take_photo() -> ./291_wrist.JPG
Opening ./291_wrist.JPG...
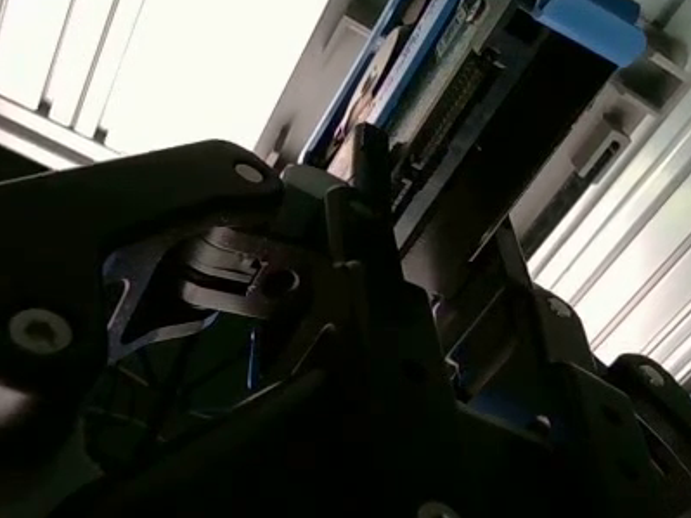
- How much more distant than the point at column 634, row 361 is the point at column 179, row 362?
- ~1.433 metres.
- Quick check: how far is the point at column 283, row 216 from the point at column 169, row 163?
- ~0.022 metres.
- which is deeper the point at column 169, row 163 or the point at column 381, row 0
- The point at column 381, row 0.
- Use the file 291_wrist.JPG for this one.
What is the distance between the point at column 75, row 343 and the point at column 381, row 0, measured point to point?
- ~0.375 metres.
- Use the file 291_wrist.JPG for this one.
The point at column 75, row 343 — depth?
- ~0.072 metres.
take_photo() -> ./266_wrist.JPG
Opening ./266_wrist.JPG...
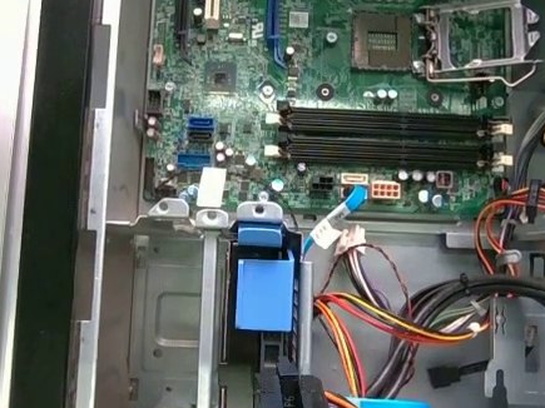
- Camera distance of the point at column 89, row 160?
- ~0.174 metres.
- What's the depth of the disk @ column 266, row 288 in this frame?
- ~0.184 metres.
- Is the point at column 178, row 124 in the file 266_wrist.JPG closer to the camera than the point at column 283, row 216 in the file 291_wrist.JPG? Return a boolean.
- False
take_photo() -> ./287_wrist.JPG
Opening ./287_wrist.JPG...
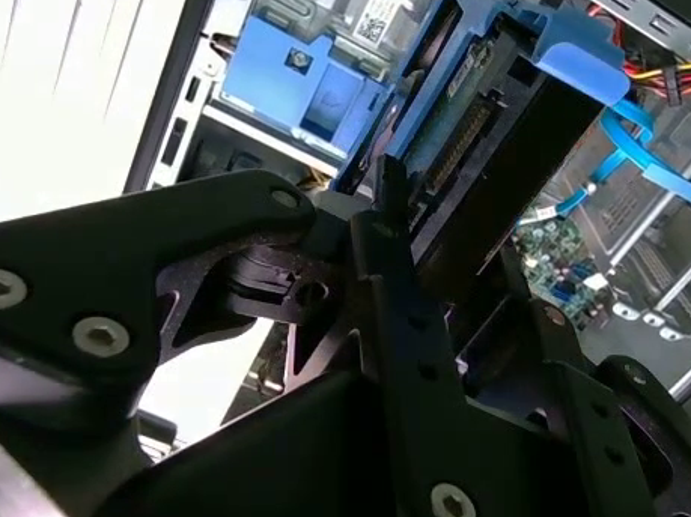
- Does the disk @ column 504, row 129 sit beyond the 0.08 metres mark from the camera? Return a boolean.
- True
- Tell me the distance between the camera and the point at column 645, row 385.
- ~0.113 metres.
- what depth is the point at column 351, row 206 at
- ~0.129 metres.
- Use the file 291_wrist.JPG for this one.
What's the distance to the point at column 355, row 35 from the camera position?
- ~0.412 metres.
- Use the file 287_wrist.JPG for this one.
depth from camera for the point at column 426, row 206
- ~0.130 metres.
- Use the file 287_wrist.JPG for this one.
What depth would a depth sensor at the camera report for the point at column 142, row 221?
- ~0.090 metres.
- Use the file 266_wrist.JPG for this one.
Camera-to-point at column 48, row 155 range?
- ~0.169 metres.
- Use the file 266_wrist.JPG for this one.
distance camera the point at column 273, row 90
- ~0.335 metres.
